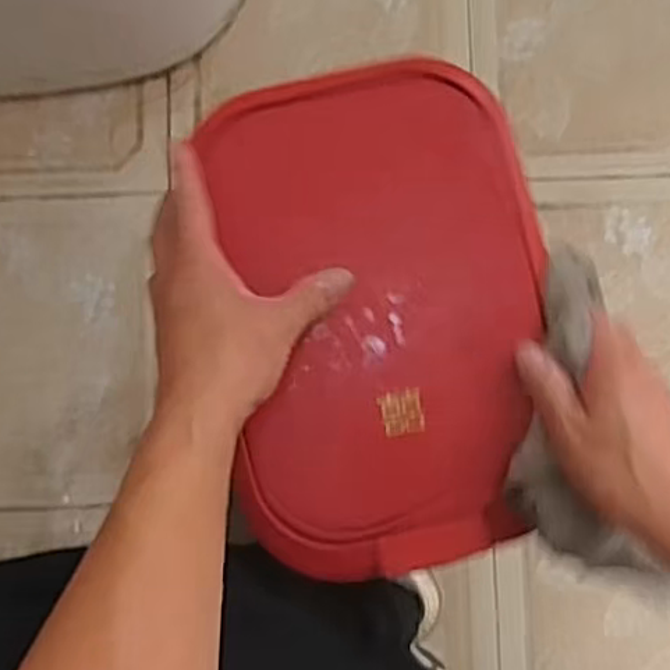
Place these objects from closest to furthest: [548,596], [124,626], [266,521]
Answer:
[124,626], [266,521], [548,596]

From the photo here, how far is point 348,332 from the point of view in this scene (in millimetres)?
509

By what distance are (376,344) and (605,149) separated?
1.492ft

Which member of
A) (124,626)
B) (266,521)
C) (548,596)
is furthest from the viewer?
(548,596)

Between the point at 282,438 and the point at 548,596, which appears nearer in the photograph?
the point at 282,438

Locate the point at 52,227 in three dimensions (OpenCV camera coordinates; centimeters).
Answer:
(-27.3, -10.5, 85.8)

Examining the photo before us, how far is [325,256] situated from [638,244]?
44.2cm

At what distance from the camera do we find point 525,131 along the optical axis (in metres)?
0.850

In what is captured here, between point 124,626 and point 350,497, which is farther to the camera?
point 350,497

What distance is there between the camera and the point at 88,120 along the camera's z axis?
862 mm

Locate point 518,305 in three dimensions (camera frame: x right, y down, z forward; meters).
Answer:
(0.109, -0.018, 0.503)

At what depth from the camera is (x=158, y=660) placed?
327 mm

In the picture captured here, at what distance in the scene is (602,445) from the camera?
17.23 inches

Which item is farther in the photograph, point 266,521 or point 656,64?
point 656,64

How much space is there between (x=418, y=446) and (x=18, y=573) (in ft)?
0.723

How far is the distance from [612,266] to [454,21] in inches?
11.51

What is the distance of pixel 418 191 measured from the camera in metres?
0.518

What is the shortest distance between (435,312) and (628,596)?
0.447 m

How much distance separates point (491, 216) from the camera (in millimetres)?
511

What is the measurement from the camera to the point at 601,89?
0.843 meters

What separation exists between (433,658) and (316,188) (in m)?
0.476

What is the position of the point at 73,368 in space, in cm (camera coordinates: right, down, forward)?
(-25.0, 3.1, 84.9)

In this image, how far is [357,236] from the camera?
1.692ft
